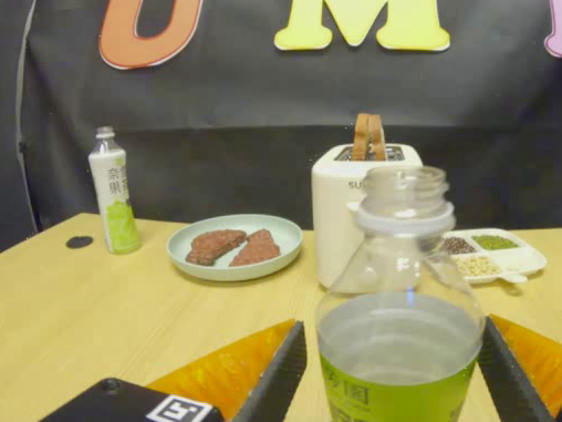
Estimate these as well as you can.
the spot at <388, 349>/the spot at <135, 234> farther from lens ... spot at <135, 234>
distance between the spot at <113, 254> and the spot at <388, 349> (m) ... 0.535
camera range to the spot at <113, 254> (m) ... 0.533
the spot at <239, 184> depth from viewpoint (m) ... 0.679
